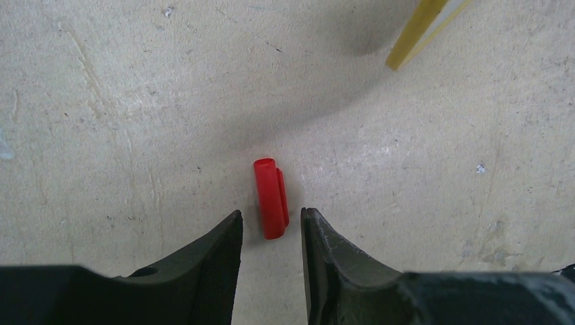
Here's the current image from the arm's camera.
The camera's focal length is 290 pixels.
Query: Not the length, the width: how wide is the red marker in mm?
Result: 14
